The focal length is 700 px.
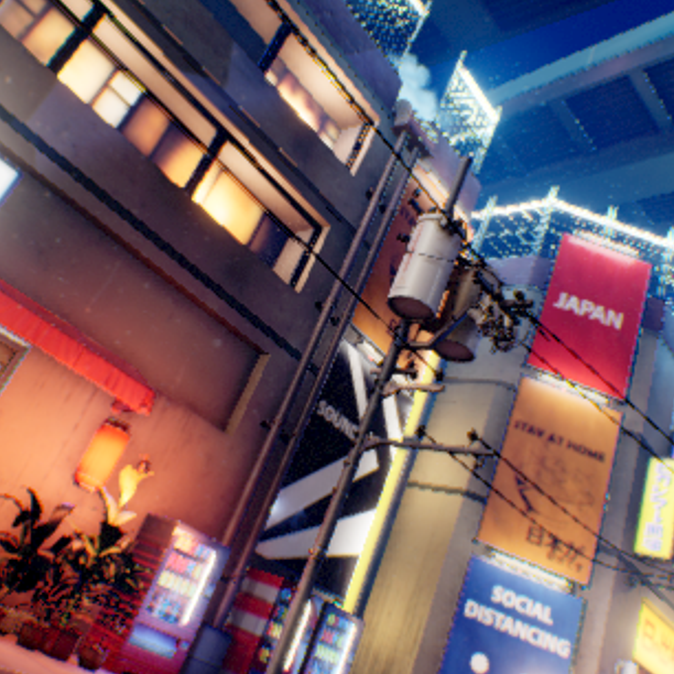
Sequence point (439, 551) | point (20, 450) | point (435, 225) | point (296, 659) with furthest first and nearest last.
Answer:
point (439, 551) → point (296, 659) → point (435, 225) → point (20, 450)

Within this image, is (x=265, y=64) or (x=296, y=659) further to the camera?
(x=265, y=64)

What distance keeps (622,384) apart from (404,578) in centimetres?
738

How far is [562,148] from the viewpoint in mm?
31807

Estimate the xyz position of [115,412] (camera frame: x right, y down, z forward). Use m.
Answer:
(-3.33, 1.10, 10.65)

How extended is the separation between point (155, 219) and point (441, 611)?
34.8 ft

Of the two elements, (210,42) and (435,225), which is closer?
(435,225)

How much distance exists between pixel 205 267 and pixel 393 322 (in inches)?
187

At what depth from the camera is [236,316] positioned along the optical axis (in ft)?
40.3

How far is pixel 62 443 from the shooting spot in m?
10.1

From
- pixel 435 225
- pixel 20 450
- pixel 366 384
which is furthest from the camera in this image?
pixel 366 384

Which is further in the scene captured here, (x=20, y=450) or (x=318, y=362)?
(x=318, y=362)

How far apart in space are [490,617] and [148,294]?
10.3 m

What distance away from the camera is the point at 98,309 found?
10753mm

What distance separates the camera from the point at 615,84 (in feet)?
91.9

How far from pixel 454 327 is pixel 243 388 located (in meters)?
4.04

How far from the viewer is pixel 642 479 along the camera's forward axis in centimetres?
1797

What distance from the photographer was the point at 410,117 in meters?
15.2

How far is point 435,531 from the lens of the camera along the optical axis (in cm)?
1693

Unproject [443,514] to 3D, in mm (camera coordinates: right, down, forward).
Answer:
(2527, 4149, 17036)

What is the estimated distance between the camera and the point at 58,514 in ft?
29.8

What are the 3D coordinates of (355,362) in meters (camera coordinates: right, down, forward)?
(0.37, 0.46, 14.16)

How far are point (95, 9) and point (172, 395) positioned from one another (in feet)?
20.7
